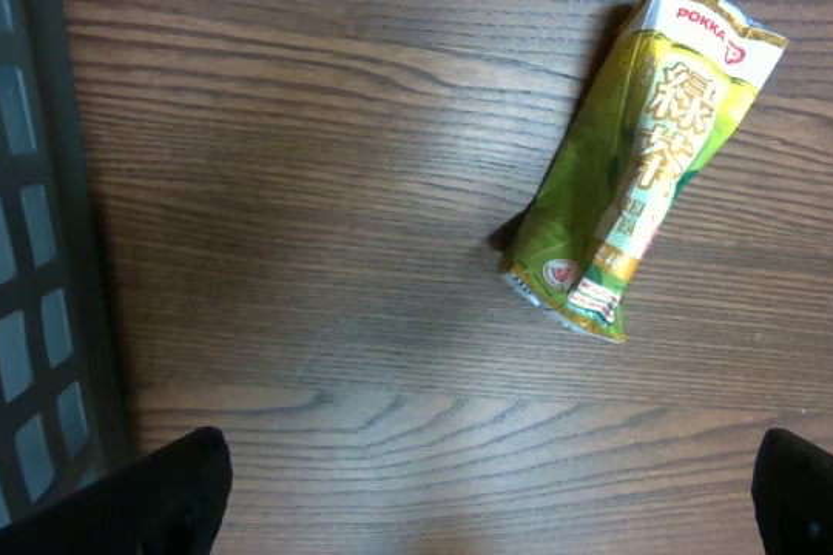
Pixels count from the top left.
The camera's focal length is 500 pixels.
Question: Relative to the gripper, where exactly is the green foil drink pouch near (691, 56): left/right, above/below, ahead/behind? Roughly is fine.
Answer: right: 7 cm, up: 7 cm, forward: 12 cm

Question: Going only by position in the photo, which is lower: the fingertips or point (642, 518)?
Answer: point (642, 518)

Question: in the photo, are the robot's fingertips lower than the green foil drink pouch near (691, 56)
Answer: yes

